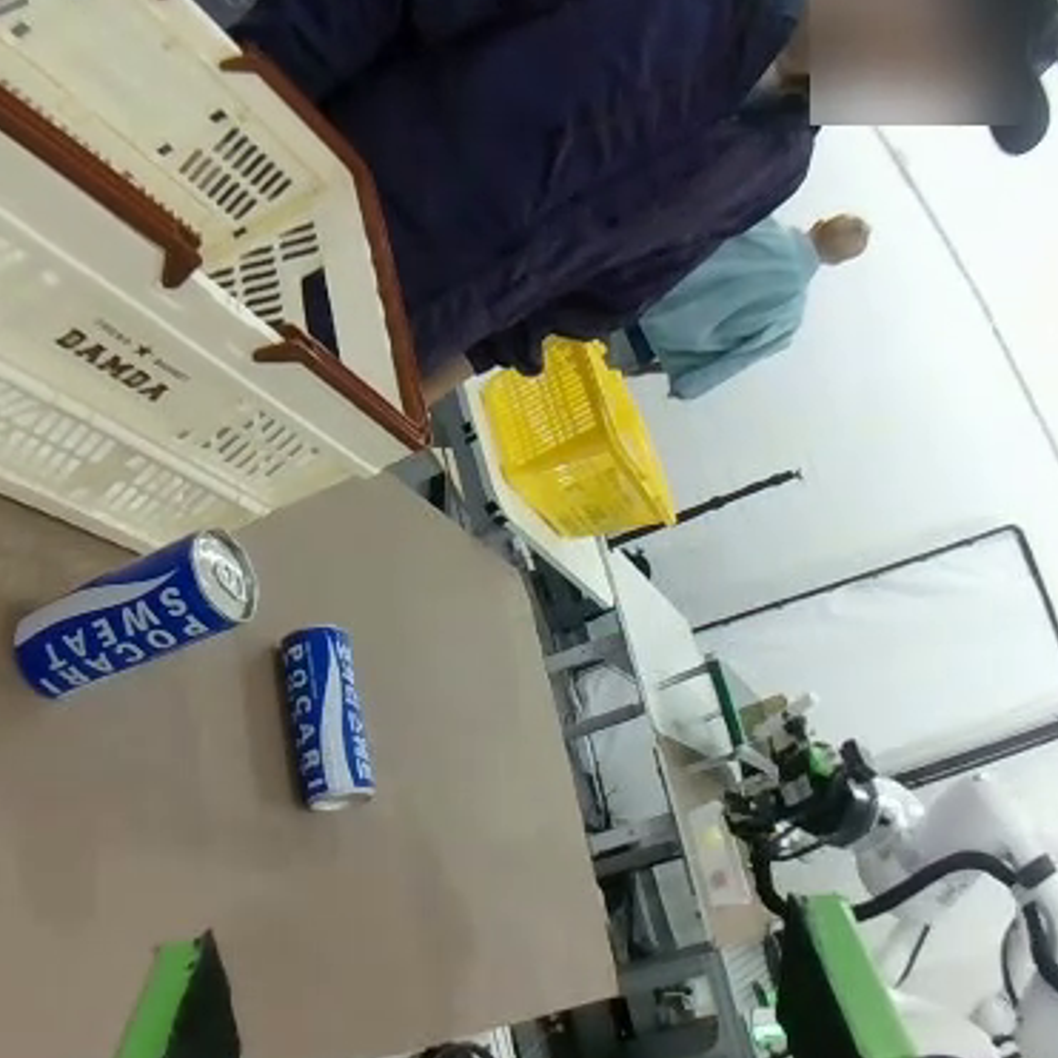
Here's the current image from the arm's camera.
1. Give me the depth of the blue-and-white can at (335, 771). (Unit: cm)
73.6 centimetres.
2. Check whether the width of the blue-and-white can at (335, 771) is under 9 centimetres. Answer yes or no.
Yes.
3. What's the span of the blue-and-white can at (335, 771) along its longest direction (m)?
0.135 metres.
